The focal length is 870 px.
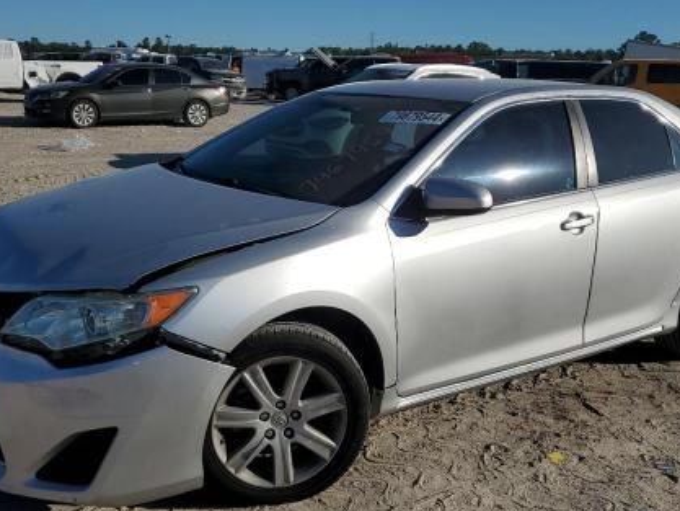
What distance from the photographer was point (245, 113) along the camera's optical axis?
26448mm

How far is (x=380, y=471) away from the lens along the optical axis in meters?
3.59

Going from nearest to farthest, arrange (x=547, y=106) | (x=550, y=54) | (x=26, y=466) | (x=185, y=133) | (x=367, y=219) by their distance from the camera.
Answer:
(x=26, y=466)
(x=367, y=219)
(x=547, y=106)
(x=185, y=133)
(x=550, y=54)

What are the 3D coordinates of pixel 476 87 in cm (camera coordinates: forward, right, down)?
(424, 66, -81)

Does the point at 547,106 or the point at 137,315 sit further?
the point at 547,106

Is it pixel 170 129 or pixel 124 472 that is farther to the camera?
pixel 170 129

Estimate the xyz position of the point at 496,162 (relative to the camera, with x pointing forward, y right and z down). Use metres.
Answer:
(3.88, 0.70, -0.41)

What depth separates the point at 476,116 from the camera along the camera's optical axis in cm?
387

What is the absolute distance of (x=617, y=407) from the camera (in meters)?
4.31

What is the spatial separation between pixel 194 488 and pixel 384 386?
0.84 meters

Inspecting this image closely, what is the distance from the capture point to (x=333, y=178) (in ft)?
12.2

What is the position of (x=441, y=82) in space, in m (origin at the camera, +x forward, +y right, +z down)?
(4.49, 0.52, -0.89)

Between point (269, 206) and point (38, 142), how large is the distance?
486 inches

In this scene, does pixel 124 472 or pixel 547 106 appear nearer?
pixel 124 472

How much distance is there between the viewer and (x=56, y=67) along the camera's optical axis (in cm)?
2684

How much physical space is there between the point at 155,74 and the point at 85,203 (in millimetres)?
15801

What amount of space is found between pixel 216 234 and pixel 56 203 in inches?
40.0

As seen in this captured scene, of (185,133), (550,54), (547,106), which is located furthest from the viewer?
(550,54)

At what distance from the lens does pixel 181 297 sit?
9.61 feet

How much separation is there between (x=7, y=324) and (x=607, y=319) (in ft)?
8.92

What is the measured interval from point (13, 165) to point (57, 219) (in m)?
8.68

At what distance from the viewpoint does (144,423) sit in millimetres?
2858

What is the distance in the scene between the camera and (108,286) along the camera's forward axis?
9.61ft
